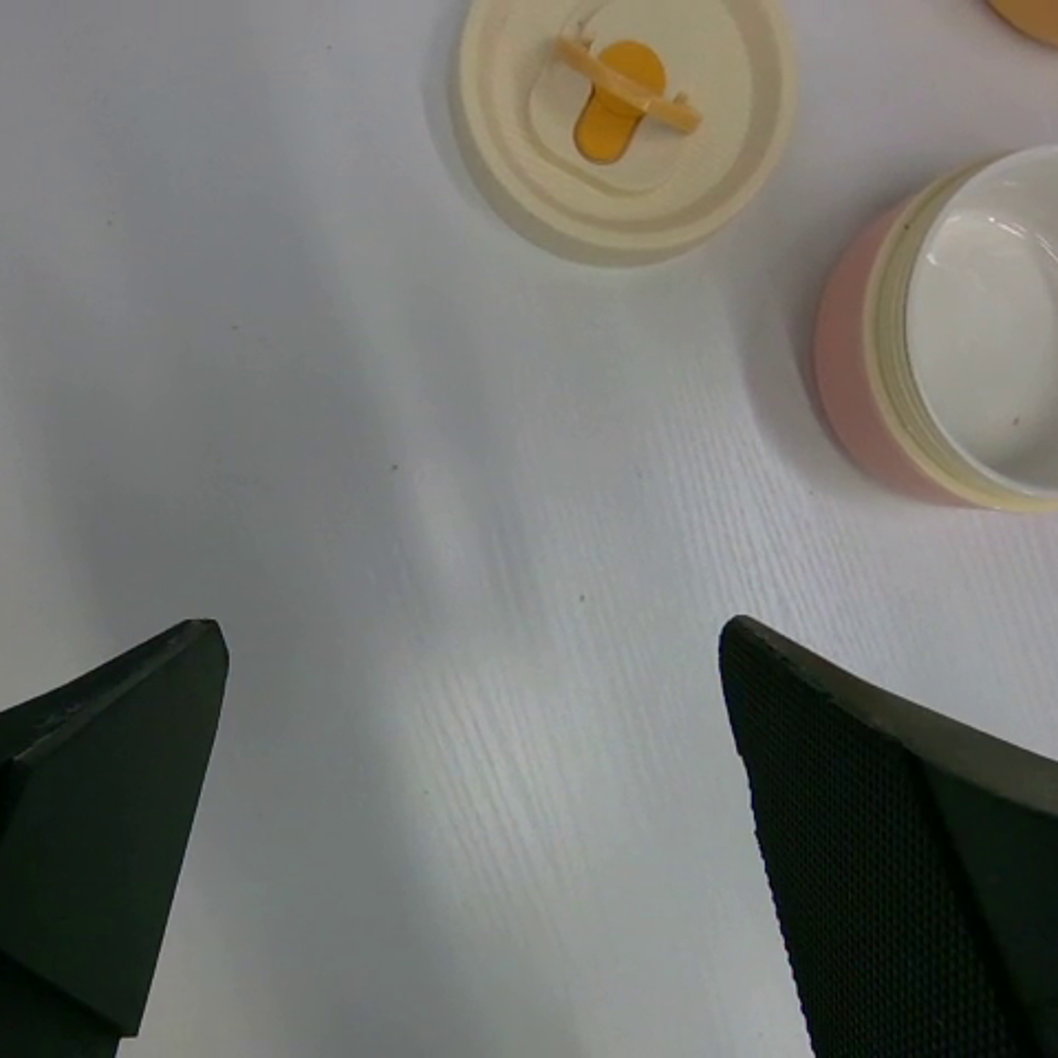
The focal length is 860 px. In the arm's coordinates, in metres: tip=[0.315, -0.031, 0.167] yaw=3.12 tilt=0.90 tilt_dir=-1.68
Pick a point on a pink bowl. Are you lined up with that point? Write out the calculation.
Pink bowl: pixel (840, 364)
Spot straight below the gripper: (429, 596)
Error right in the image ≈ 0.136 m
Error up in the image ≈ 0.076 m
Image right, in the arm's axes = (cos(yaw), sin(yaw)) = (cos(3.12), sin(3.12)) = (-1.000, 0.022)
Image up, in the arm's axes = (-sin(yaw), cos(yaw)) = (-0.022, -1.000)
Move = error right · image right + error up · image up = 0.136 · (-1.000, 0.022) + 0.076 · (-0.022, -1.000) = (-0.138, -0.073) m
Goal = tip + move = (0.315, -0.031) + (-0.138, -0.073) = (0.177, -0.104) m
Length of the move = √((-0.138)² + (-0.073)²) = 0.156 m
Lined up (within 0.02 m)? 0.156 ≥ 0.02, so no
